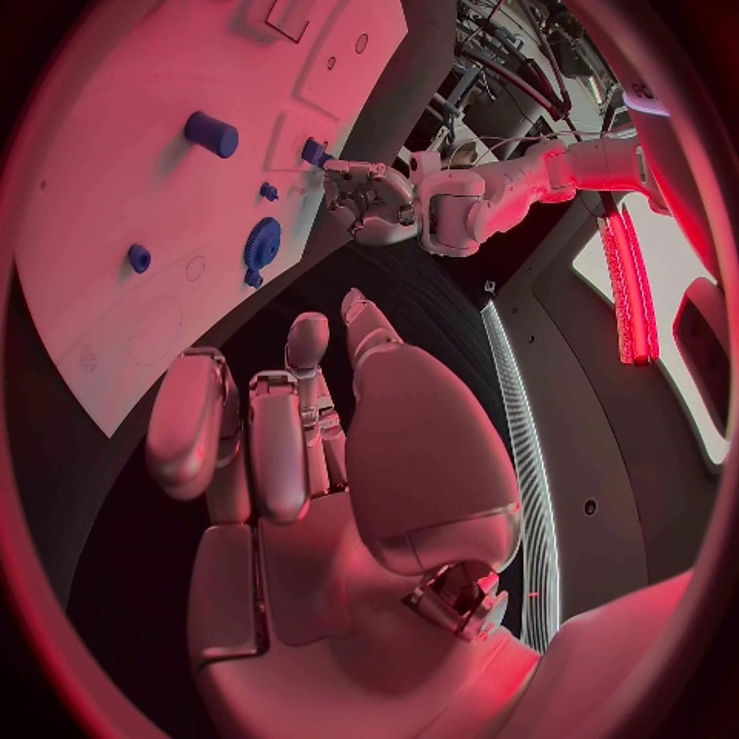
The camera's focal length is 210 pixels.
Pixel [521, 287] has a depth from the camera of 2.039 m.
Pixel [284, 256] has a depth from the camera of 0.322 m.
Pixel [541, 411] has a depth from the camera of 1.269 m.
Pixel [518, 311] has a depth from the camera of 1.948 m.
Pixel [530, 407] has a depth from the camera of 1.376 m.
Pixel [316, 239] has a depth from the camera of 0.423 m.
